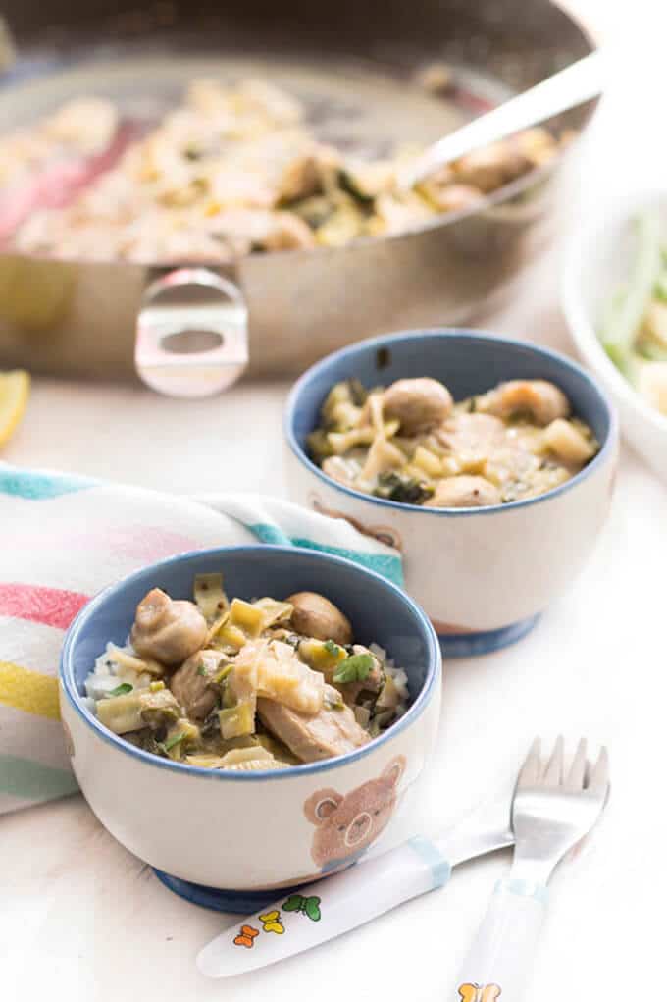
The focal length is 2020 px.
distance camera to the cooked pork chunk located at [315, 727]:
58.7 centimeters.
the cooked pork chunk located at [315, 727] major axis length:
3.2 centimeters.
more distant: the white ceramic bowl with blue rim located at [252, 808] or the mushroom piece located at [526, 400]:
The mushroom piece.
